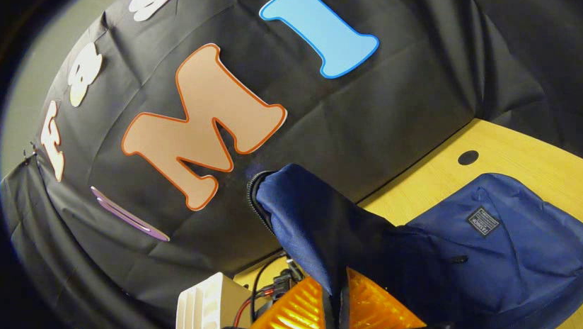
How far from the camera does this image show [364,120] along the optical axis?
19.64 inches

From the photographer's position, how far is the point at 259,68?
1.545 feet

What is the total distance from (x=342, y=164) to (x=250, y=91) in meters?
0.293

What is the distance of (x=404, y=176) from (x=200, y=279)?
819 millimetres

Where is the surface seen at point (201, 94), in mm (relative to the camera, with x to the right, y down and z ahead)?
(-218, -184, 485)

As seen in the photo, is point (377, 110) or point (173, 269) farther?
point (173, 269)

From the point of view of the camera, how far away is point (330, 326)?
0.072 metres

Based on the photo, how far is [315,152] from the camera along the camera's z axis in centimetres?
52.6

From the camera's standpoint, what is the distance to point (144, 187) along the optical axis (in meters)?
0.558

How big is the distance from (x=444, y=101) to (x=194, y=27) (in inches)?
27.65

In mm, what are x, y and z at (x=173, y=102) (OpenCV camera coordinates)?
(-300, -172, 491)

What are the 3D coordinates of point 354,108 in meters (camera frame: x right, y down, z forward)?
(0.141, -0.146, 0.490)

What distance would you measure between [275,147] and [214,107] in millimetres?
181

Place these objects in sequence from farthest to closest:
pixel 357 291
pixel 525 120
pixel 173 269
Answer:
pixel 173 269
pixel 525 120
pixel 357 291

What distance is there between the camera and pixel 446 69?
43.2 cm

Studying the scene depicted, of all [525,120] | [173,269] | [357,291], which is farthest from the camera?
[173,269]

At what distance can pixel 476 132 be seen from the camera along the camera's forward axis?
472mm

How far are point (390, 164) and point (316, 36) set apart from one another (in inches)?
15.86

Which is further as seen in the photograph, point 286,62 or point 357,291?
point 286,62

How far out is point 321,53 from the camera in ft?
1.484

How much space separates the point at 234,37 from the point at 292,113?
10.36 inches

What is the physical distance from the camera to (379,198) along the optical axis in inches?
22.17
